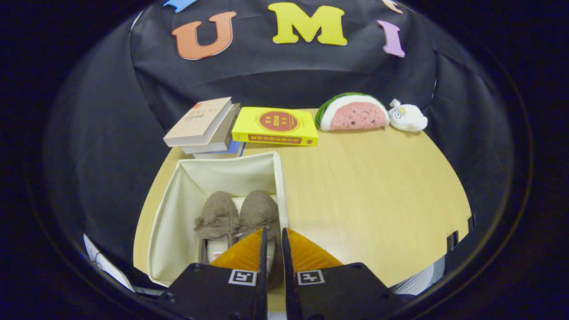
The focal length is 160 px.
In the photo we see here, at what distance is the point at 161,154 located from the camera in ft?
2.603

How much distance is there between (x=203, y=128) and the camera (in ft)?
1.351

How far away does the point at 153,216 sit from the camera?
12.21 inches

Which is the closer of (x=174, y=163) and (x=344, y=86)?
(x=174, y=163)

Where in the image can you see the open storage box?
(178, 212)

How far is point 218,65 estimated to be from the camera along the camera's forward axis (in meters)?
0.579

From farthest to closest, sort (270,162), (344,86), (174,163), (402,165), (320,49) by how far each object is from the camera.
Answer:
(344,86) → (320,49) → (174,163) → (402,165) → (270,162)

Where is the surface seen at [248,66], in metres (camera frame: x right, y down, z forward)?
(-0.166, -0.511, 0.604)

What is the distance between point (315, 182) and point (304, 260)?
0.326 meters

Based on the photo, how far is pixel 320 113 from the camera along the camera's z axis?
0.542 meters

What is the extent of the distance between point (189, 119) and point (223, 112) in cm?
13.2

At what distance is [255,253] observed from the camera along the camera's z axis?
3.62 inches

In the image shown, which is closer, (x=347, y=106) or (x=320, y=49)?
(x=347, y=106)

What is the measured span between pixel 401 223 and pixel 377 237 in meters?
0.084

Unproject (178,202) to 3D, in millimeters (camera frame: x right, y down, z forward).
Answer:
(-188, 86, 223)

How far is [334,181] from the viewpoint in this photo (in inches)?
15.83

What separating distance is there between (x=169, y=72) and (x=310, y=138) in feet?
2.772

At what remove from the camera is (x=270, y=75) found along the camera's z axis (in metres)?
0.651
